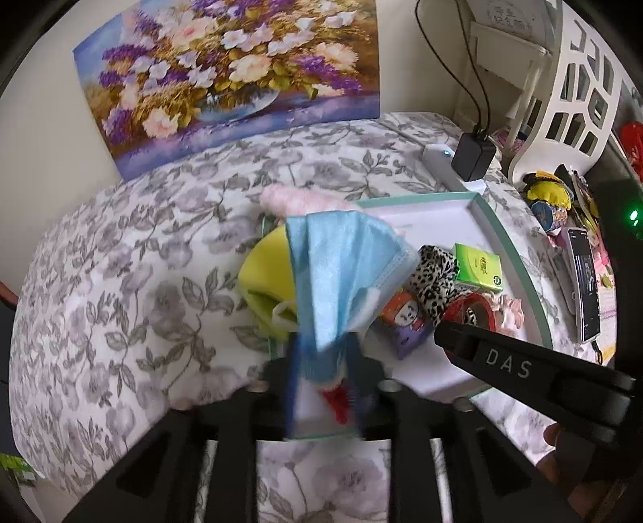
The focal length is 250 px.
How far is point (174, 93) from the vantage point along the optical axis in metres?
0.31

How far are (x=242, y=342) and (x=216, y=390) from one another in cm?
5.8

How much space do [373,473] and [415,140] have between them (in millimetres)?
494

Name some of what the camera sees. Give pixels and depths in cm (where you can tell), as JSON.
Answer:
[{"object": "flowered bedspread", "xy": [133, 257], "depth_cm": 30.3}, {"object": "blue face mask", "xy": [342, 274]}]

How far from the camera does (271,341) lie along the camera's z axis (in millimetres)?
226

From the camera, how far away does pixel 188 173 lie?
38.7 cm

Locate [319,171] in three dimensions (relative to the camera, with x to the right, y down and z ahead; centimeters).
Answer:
(-0.2, -15.7, 34.9)

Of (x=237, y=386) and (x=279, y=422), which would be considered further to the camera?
(x=237, y=386)

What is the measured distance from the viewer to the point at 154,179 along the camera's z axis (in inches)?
15.60

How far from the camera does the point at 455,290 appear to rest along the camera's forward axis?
215mm

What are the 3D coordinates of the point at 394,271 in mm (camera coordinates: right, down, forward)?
(40, -3, 130)

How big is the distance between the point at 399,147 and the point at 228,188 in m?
0.30

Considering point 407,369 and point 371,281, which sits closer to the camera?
point 371,281

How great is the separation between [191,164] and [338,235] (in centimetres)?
43.6

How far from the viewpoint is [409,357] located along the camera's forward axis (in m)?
0.22

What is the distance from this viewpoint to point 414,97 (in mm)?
448

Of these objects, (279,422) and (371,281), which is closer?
(279,422)

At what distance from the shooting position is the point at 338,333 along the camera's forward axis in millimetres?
115
